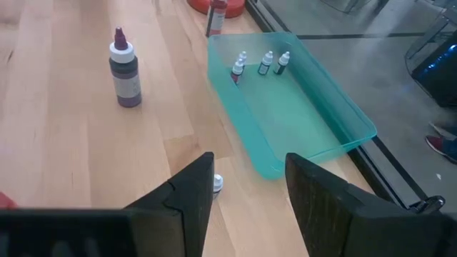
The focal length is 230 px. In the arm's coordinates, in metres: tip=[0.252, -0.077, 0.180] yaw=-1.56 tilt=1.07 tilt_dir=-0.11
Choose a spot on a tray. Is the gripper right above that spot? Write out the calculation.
Tray: at (306, 113)
Spot straight below the gripper: (200, 255)
Gap right in the image ≈ 0.176 m
Gap up in the image ≈ 0.237 m
Image right, in the arm's axes = (cos(yaw), sin(yaw)) = (cos(-1.56), sin(-1.56)) = (0.011, -1.000)
Image up, in the arm's axes = (-sin(yaw), cos(yaw)) = (1.000, 0.011)
Move = gap right · image right + gap up · image up = 0.176 · (0.011, -1.000) + 0.237 · (1.000, 0.011) = (0.239, -0.173) m
Goal = tip + move = (0.252, -0.077) + (0.239, -0.173) = (0.491, -0.250) m
Length of the move = √(0.239² + (-0.173)²) = 0.295 m
Lined up (within 0.02 m)? 0.295 ≥ 0.02, so no
